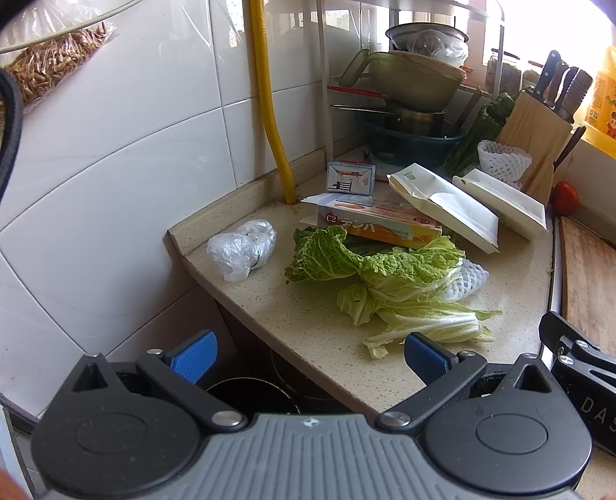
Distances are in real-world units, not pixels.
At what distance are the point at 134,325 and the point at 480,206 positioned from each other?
50.6 centimetres

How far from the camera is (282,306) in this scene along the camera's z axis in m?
0.30

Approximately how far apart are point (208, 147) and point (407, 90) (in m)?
0.35

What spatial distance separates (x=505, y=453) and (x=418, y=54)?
52.3cm

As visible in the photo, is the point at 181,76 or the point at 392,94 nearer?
the point at 181,76

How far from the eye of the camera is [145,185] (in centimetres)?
29.8

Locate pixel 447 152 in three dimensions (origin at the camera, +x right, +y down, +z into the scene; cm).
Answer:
(26.8, -21.0, 47.3)

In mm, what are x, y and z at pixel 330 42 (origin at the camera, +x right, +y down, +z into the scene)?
(42, -390, 398)

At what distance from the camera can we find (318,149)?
507 mm

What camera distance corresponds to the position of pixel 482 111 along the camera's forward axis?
401mm

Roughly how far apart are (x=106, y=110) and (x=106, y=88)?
0.03 metres

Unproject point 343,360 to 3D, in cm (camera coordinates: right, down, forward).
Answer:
(3.4, 8.9, 25.4)

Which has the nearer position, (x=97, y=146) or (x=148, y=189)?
(x=97, y=146)

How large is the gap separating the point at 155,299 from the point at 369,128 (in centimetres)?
47.5

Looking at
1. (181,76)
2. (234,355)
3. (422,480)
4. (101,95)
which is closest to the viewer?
(422,480)

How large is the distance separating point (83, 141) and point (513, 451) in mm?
368

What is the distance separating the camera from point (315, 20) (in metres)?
0.35

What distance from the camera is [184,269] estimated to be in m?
0.40

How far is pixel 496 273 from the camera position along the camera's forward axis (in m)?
0.30

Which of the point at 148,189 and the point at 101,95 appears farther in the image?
the point at 148,189

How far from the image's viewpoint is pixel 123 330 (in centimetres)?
34.9

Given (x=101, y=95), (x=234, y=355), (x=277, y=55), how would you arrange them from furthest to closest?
(x=234, y=355)
(x=277, y=55)
(x=101, y=95)

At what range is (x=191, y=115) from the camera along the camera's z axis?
0.993 feet
